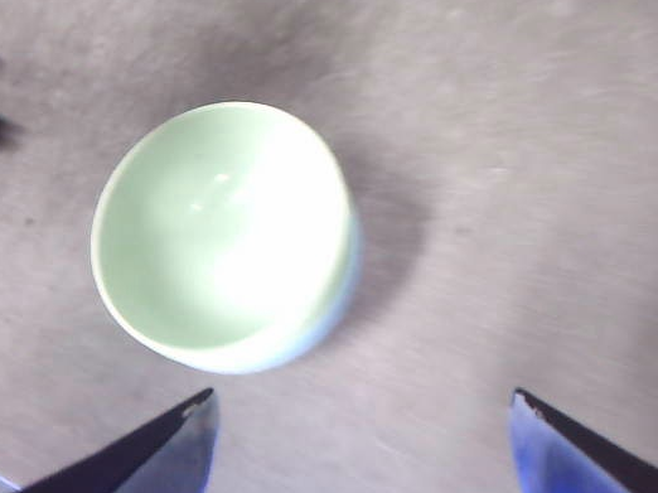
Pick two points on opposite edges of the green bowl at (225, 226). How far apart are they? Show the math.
Actual span: about 14.5 cm
Edges: (184, 113), (261, 368)
Span in pixels = sqrt((261 - 184)^2 + (368 - 113)^2) = 266 px
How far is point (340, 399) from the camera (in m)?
0.34
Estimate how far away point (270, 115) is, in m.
0.31
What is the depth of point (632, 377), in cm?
32.4
